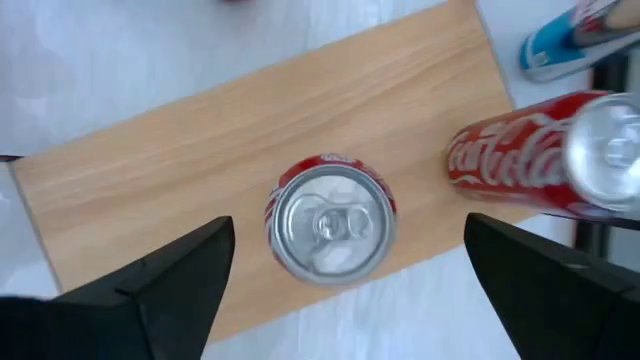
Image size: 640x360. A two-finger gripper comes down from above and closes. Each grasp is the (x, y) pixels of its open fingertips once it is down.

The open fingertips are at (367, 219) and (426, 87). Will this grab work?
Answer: No

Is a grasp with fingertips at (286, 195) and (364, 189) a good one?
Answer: No

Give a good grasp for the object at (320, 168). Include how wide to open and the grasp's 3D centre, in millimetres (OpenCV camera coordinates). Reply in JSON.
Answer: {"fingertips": [[260, 253], [395, 177]], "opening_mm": 82, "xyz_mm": [6, 18, 172]}

